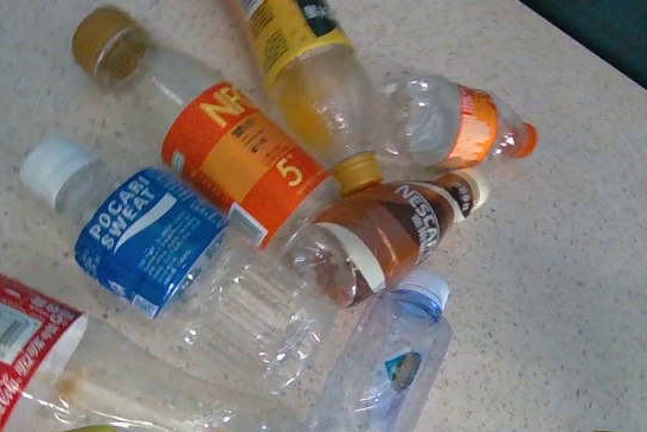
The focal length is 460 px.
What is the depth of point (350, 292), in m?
0.250
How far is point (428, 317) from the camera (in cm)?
27.7
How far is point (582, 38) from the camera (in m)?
0.503
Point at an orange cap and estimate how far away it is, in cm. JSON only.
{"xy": [531, 135], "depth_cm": 37.7}
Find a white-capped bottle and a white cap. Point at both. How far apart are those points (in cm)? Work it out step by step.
White-capped bottle: at (152, 242), depth ≈ 20.1 cm
White cap: at (52, 163), depth ≈ 20.7 cm
Difference across the image ≈ 6.1 cm
Depth difference = 20.7 − 20.1 = 0.6 cm
Straight-line distance = √(difference across the image² + depth difference²) = √(6.1² + 0.6²) = 6.1 cm
